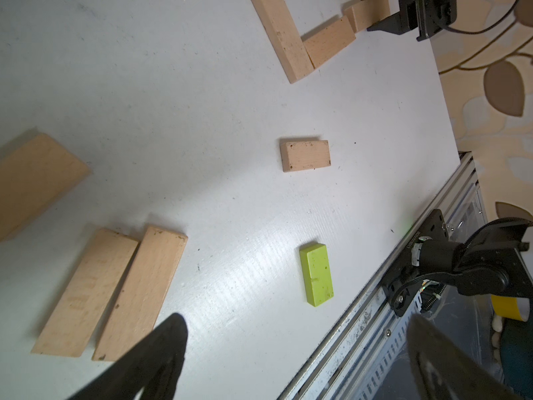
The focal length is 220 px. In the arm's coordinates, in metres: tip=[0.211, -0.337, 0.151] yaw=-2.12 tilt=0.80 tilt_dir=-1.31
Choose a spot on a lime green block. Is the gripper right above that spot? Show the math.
Lime green block: pixel (316, 274)
Going straight down, the gripper lands at: (213, 269)
Gap right in the image ≈ 0.108 m
Gap up in the image ≈ -0.015 m
Image right, in the arm's axes = (cos(yaw), sin(yaw)) = (cos(-2.12), sin(-2.12)) = (-0.522, -0.853)
Image up, in the arm's axes = (-sin(yaw), cos(yaw)) = (0.853, -0.522)
Move = gap right × image right + gap up × image up = 0.108 × (-0.522, -0.853) + (-0.015) × (0.853, -0.522) = (-0.069, -0.084) m
Target = tip + move = (0.211, -0.337) + (-0.069, -0.084) = (0.142, -0.421) m
Length of the move = √((-0.069)² + (-0.084)²) = 0.109 m
Lined up (within 0.02 m)? 0.109 ≥ 0.02, so no
